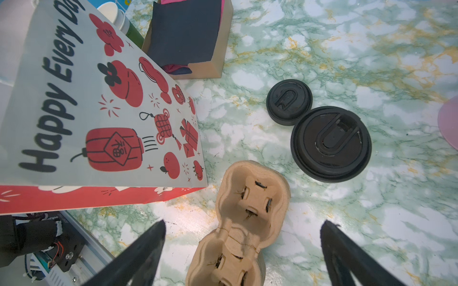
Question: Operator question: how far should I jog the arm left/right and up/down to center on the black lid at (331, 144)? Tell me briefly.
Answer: I'd say 0.104 m to the right and 0.002 m up.

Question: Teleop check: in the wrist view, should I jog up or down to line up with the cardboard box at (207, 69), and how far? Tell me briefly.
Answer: Approximately 0.058 m up.

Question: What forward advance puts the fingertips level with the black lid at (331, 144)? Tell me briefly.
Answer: The black lid at (331, 144): 0.098 m.

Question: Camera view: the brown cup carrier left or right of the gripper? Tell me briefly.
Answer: The answer is right.

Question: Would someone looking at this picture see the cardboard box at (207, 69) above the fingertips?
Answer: Yes.

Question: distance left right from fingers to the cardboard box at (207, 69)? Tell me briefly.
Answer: Something like 0.074 m to the left.

